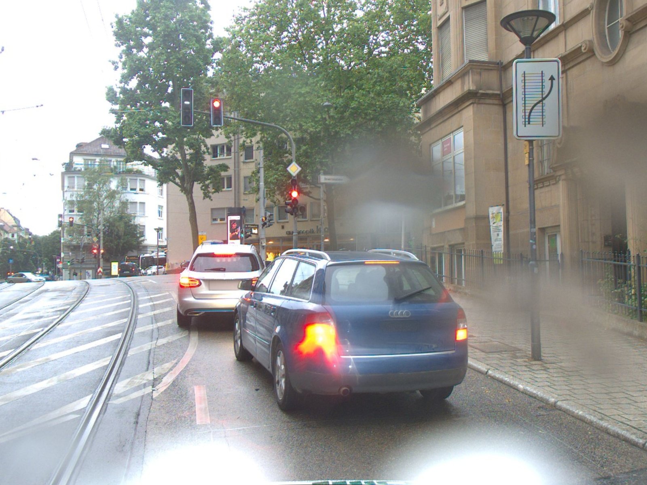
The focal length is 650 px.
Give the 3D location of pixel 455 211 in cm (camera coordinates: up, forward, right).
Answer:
(88, 1951, 395)

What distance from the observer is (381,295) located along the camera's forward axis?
5.61 m

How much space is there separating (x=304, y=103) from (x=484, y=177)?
88.0ft

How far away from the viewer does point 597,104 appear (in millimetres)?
14339

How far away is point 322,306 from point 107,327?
751 cm

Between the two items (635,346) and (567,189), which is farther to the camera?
(567,189)

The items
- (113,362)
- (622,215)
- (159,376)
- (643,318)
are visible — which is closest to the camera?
(159,376)

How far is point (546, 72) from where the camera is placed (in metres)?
8.43

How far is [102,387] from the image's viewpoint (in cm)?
707

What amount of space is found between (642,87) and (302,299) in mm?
10193

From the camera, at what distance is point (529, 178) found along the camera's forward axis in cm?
1721

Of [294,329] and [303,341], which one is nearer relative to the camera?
[303,341]

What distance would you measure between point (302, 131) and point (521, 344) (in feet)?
134

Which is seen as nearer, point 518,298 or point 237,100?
point 518,298

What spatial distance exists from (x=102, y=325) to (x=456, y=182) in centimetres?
1143

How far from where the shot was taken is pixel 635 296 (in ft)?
33.8

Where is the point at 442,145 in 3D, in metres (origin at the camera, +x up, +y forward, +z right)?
(2.90, 20.47, 3.76)

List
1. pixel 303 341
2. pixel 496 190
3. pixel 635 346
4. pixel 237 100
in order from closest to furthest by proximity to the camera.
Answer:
pixel 303 341 < pixel 635 346 < pixel 496 190 < pixel 237 100

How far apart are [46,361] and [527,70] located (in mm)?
7309

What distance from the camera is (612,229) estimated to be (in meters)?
14.3

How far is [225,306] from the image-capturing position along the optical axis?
11.4 meters

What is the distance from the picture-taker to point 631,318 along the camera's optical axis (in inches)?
396

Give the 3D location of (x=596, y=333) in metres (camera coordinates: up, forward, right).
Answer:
(-1.36, 10.19, 4.27)
